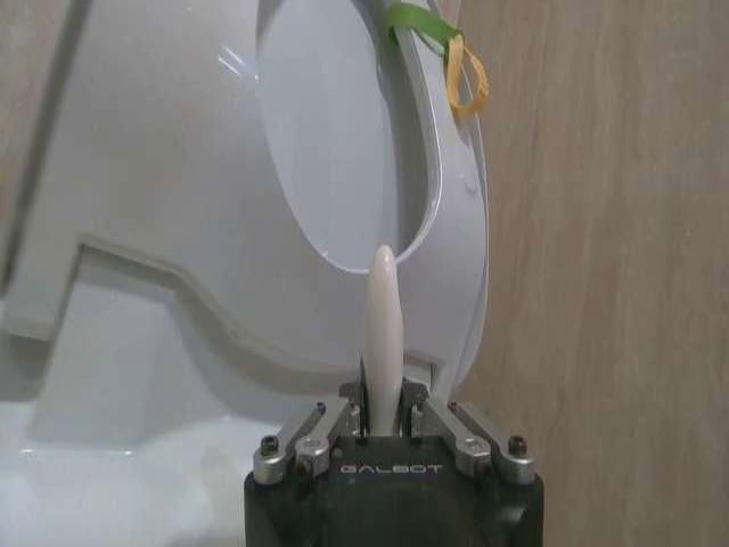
Of the two, the spot at (x=373, y=373) and the lid @ (x=148, y=182), which one is farther back? -> It would be the lid @ (x=148, y=182).
Of the two, the spot at (x=427, y=376) and the spot at (x=622, y=97), which one is farther back? -> It would be the spot at (x=622, y=97).
Of the two, the spot at (x=417, y=298) and the spot at (x=39, y=360), which one is farther back? -> It would be the spot at (x=417, y=298).
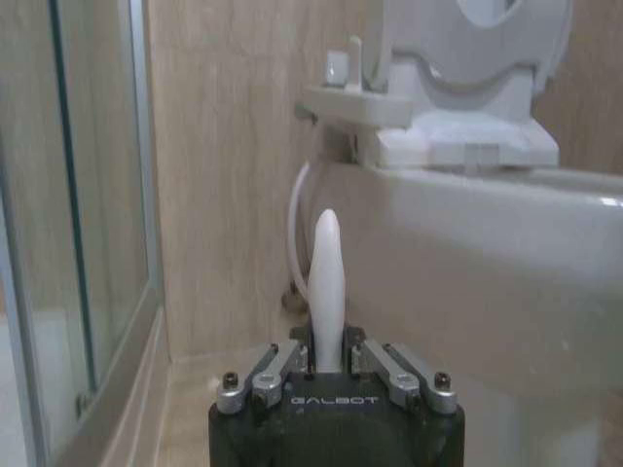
Of the two, the spot at (x=415, y=54) and the spot at (x=270, y=26), which one is farther back? -> It would be the spot at (x=270, y=26).
Of the two, the spot at (x=446, y=94) and the spot at (x=201, y=120), which one is farther back? -> It would be the spot at (x=201, y=120).
Of the two, the spot at (x=512, y=42) and the spot at (x=204, y=226), which one is farther back? -> It would be the spot at (x=204, y=226).
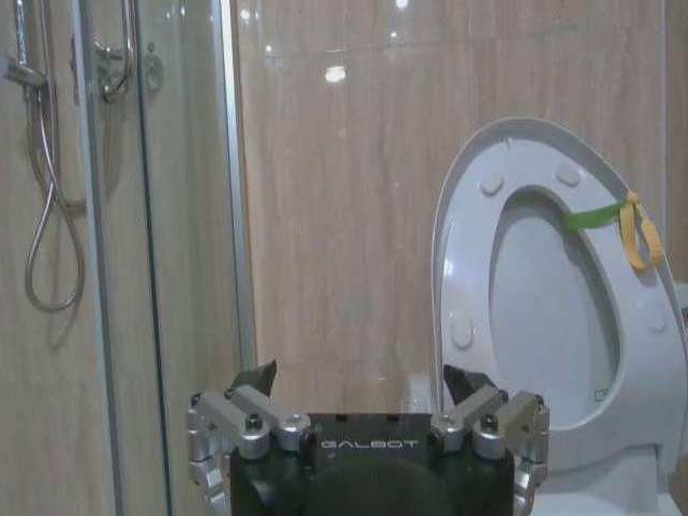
Of the two, the toilet lid @ (x=550, y=291) and the spot at (x=63, y=44), which one is farther back? -> It would be the spot at (x=63, y=44).
Of the two, the spot at (x=627, y=233) and the spot at (x=32, y=139), which one is farther back? -> It would be the spot at (x=32, y=139).
Of the two, the spot at (x=543, y=170) and the spot at (x=255, y=167), which one is farther back? -> It would be the spot at (x=255, y=167).
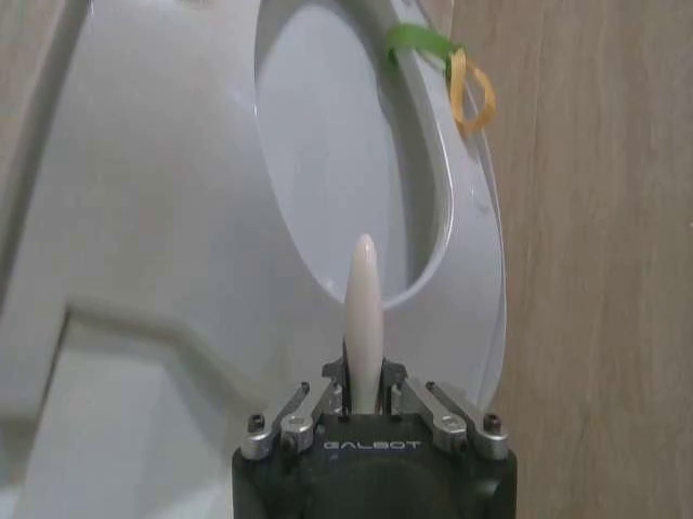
Of the two, the spot at (x=59, y=309) and the lid @ (x=314, y=162), which one is farther back? -> It would be the lid @ (x=314, y=162).
Of the two, the spot at (x=185, y=229) and the spot at (x=481, y=228), which one is farther back? -> It would be the spot at (x=481, y=228).
